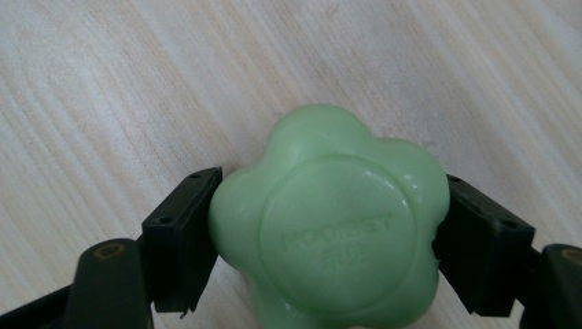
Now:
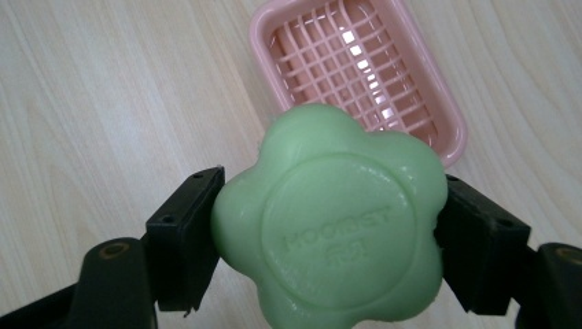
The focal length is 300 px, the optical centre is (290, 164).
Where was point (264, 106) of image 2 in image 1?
out of view
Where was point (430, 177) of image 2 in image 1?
moved
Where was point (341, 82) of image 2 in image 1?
out of view
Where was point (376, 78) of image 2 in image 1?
out of view
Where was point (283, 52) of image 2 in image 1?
out of view
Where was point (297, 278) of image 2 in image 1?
moved
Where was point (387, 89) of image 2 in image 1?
out of view
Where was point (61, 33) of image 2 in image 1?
out of view
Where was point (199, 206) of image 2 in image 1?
on the gripper
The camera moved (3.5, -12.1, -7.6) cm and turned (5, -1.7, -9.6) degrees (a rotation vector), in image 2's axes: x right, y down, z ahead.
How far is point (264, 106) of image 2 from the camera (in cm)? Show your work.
In image 1: out of view, so can't triangulate
Depth by eye ≈ 18.8 cm
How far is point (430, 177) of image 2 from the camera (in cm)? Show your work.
In image 1: it moved, so can't triangulate
Depth by eye ≈ 7.2 cm
